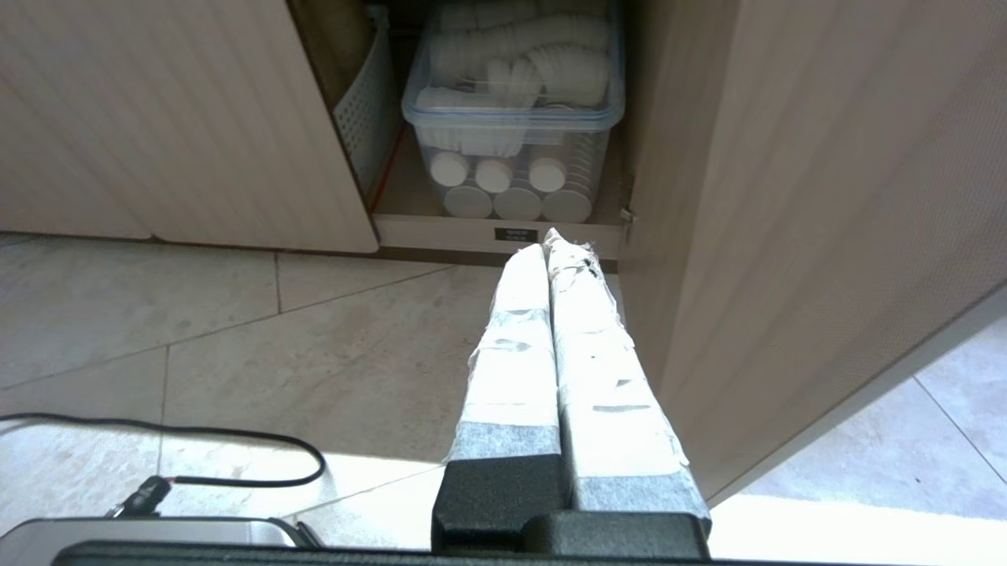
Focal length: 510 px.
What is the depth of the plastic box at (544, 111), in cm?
69.9
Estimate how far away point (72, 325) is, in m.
0.884
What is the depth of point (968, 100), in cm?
17.6
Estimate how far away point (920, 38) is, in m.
0.195
